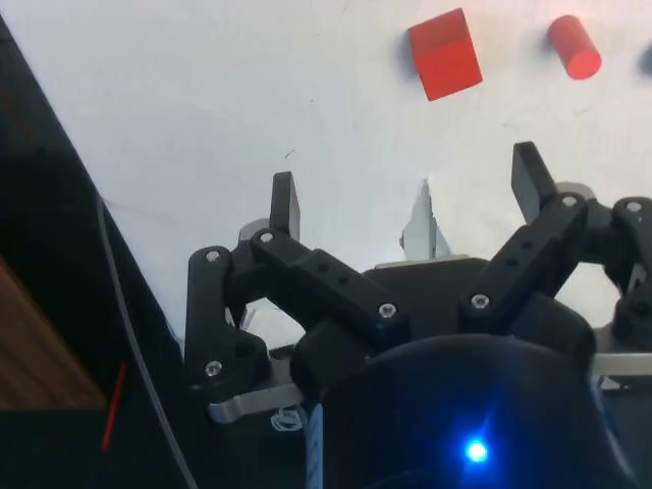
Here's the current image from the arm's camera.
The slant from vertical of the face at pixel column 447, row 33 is 1 deg.
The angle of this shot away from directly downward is 48 deg.
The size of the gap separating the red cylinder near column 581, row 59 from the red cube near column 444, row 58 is 0.064 metres.
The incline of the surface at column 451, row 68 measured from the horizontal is 2 deg.
